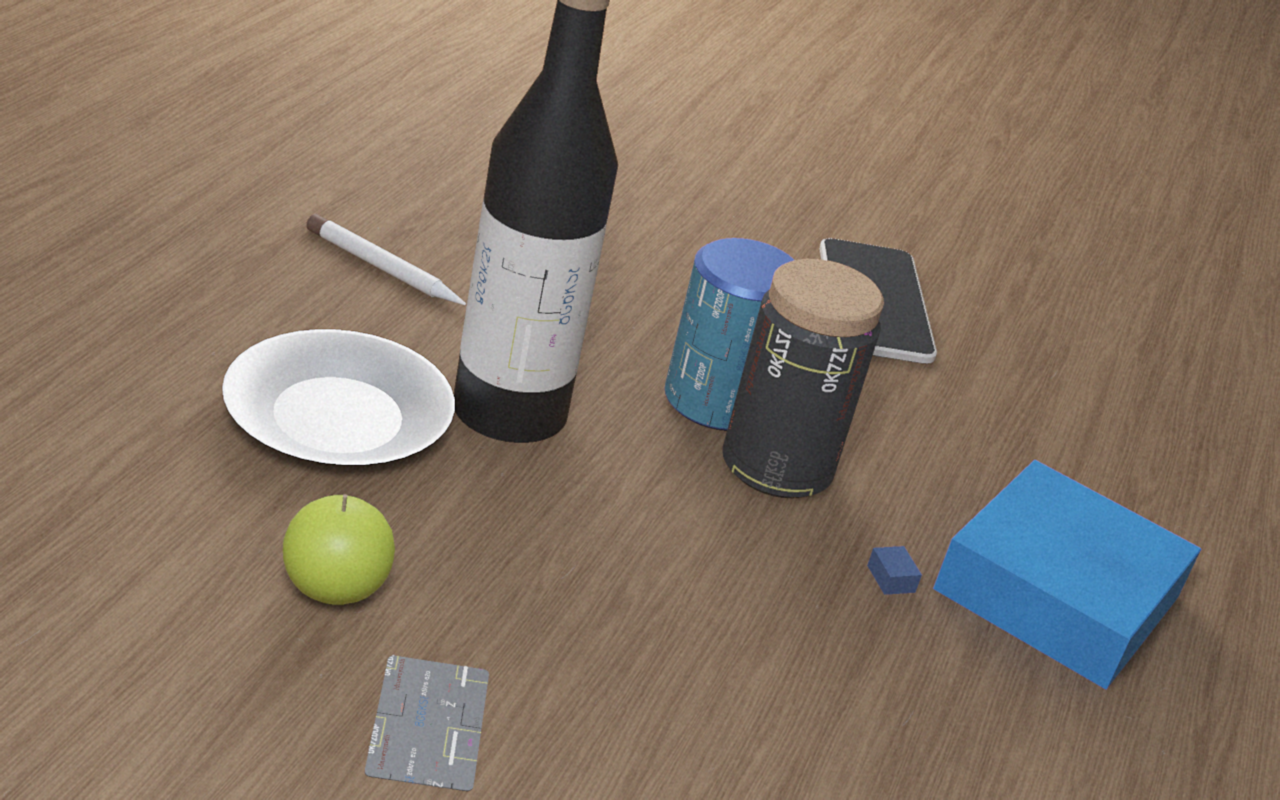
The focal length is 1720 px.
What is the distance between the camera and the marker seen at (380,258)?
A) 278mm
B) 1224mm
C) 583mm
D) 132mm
B) 1224mm
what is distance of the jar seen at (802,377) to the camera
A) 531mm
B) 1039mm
B) 1039mm
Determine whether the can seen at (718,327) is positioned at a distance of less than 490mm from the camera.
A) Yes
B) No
B) No
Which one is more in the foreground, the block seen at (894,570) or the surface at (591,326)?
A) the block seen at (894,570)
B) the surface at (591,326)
A) the block seen at (894,570)
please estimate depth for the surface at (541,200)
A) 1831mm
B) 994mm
B) 994mm
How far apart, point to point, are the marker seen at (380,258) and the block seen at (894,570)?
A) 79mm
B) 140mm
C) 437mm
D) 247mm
C) 437mm
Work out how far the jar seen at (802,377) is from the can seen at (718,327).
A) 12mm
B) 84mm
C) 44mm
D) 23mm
B) 84mm
